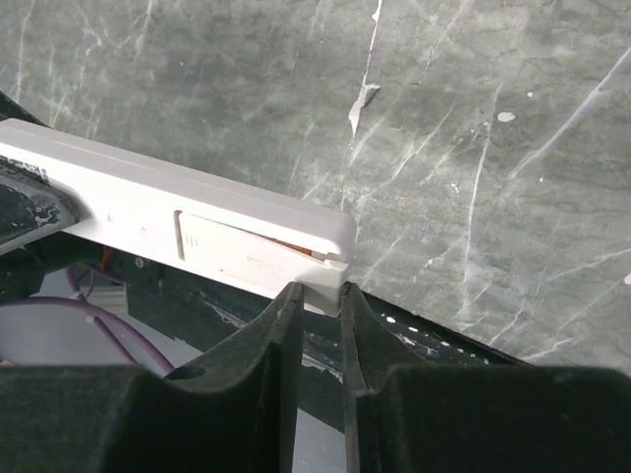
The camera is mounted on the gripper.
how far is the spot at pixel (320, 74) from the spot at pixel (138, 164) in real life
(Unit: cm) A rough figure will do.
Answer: Approximately 15 cm.
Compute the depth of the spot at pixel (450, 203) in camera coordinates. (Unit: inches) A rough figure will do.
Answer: Close to 10 in.
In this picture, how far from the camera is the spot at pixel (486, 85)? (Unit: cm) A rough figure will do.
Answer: That's 22 cm.
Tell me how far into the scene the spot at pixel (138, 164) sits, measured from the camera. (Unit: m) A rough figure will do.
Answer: That's 0.16 m.
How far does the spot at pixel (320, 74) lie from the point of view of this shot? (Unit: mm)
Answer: Roughly 268 mm from the viewpoint.
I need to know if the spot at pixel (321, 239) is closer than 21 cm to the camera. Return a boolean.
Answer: True
